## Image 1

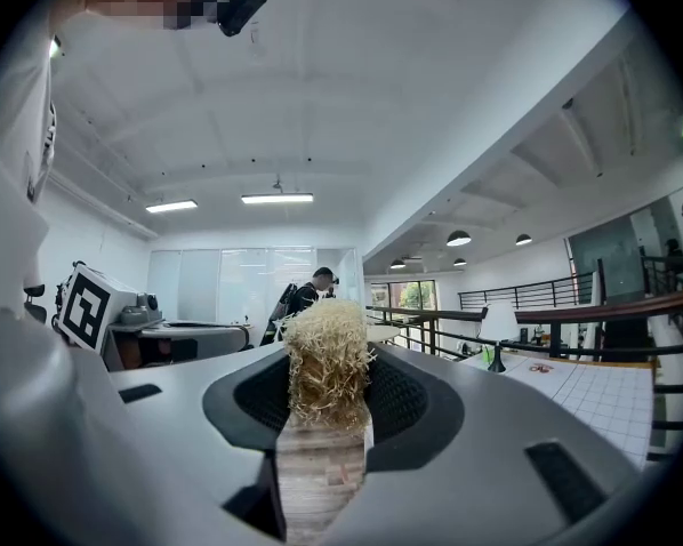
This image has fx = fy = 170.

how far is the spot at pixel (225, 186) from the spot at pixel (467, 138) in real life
13.5 feet.

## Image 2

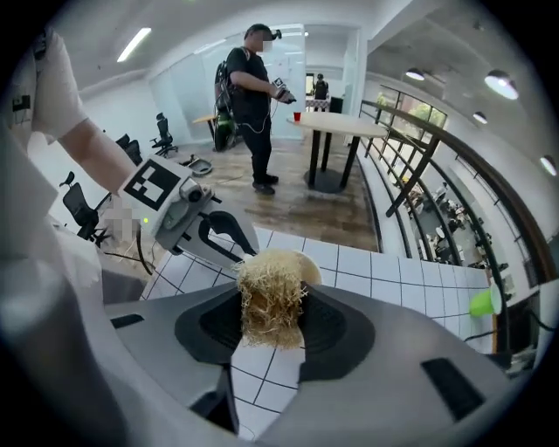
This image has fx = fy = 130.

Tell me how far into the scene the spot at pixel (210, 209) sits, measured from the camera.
0.6 feet.

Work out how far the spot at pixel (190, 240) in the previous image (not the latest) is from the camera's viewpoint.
10.7 feet.

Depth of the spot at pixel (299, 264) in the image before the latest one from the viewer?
12.2 feet.

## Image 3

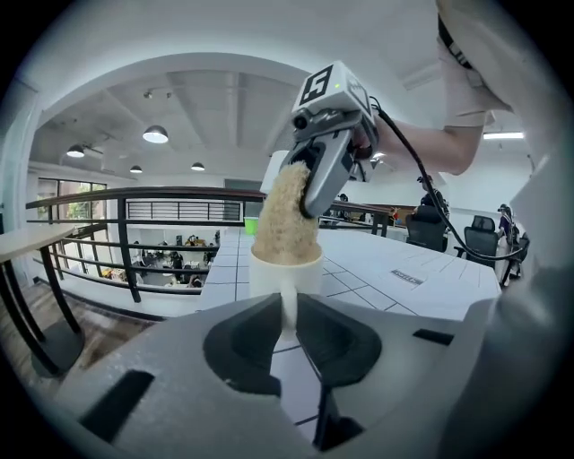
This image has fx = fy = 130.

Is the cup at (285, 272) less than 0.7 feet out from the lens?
Yes.

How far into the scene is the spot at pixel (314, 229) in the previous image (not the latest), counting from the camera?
3.9 feet.

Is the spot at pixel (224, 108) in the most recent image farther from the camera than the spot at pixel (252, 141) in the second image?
Yes.

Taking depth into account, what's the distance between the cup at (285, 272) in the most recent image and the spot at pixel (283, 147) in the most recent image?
20.7 feet.

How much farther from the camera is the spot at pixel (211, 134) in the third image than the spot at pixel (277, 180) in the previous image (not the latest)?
8.2 feet.

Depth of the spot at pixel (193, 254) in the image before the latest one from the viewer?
0.5 feet.

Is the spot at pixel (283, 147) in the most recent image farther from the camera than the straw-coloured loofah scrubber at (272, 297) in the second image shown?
Yes.

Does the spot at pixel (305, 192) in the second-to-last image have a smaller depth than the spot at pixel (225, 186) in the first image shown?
Yes.

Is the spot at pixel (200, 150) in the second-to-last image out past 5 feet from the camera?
Yes.

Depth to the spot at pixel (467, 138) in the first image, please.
3.3 feet.

